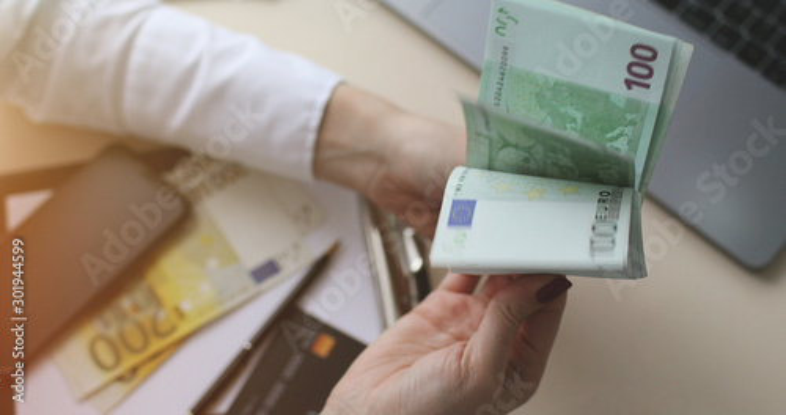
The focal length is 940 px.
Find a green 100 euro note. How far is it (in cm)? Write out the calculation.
Pixel: (538, 227)
Opposite edges: (439, 219), (640, 235)
Apparent size = √((640 − 439)² + (235 − 219)²) = 202 px
Physical size ≈ 8.2 cm
Distance from the camera = focal length × physical size / apparent size = 940 × 8.2 / 202 = 38.2 cm
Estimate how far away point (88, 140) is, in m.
0.53
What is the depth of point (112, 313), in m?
0.50
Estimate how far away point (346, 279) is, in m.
0.49
